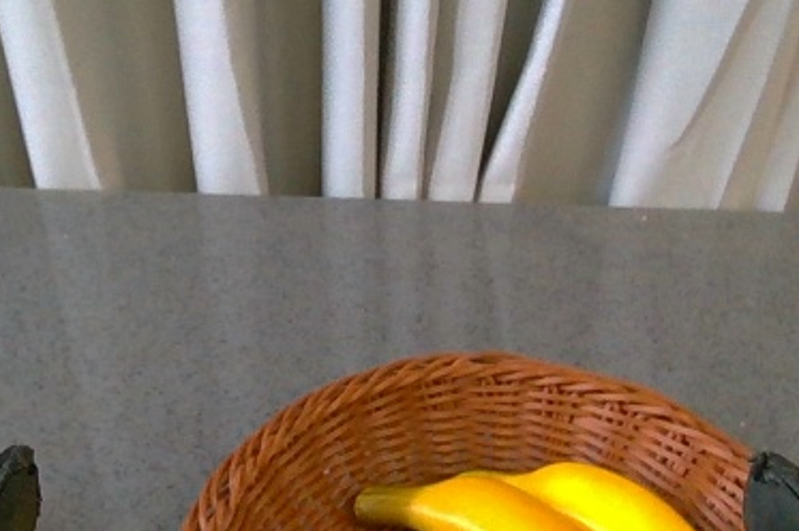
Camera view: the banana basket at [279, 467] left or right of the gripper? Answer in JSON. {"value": "left"}
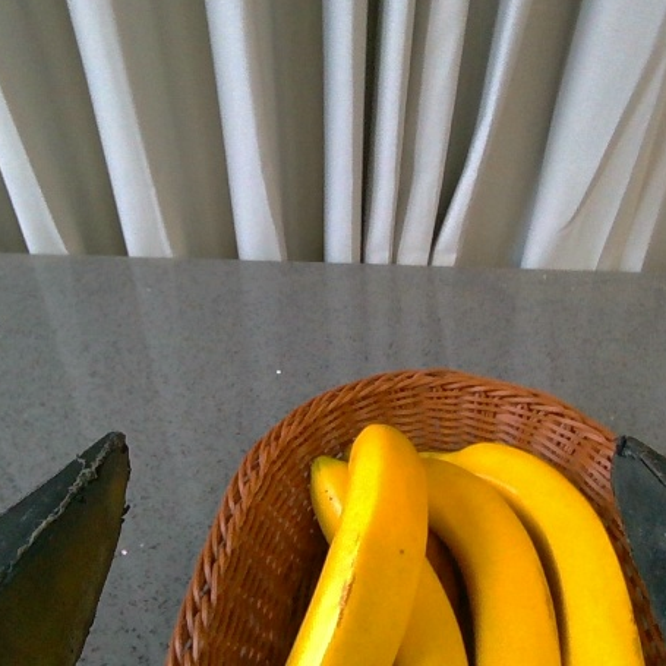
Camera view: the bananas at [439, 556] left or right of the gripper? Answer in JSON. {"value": "right"}
